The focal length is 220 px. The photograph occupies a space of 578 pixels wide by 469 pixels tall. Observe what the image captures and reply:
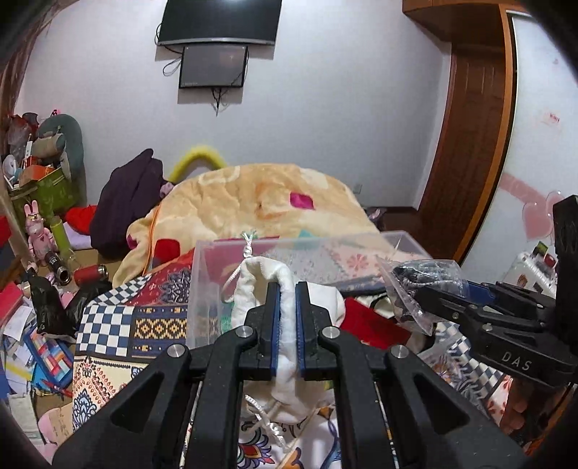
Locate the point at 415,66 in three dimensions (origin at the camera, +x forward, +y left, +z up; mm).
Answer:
(1309, -1129, 1481)

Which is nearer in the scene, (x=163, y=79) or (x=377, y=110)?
(x=163, y=79)

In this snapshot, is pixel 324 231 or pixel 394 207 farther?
pixel 394 207

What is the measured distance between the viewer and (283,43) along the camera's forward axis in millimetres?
1040

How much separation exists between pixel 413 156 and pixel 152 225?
219.3cm

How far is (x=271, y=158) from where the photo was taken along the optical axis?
1486mm

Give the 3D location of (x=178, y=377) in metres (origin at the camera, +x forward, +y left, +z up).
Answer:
(0.050, 0.033, -0.043)

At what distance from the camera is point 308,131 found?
145.0 cm

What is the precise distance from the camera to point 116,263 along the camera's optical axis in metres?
0.585

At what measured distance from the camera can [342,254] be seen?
258 millimetres

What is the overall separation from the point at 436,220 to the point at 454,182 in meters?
0.444

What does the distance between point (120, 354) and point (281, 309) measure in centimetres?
20.1

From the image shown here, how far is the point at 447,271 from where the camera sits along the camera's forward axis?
146mm

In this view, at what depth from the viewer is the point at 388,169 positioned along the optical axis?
1834mm

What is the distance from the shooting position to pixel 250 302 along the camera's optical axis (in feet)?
0.391

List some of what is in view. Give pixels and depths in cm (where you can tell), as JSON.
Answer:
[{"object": "cream blanket", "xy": [253, 195], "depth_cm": 69.9}, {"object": "white drawstring pouch", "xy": [264, 285]}, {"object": "dark garment", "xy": [126, 202], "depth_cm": 57.3}, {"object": "wooden door", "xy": [470, 144], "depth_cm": 136.4}, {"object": "patchwork bedspread", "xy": [119, 325], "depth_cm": 18.2}, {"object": "clear plastic box", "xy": [202, 274]}]

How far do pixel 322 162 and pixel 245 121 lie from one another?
66.0cm
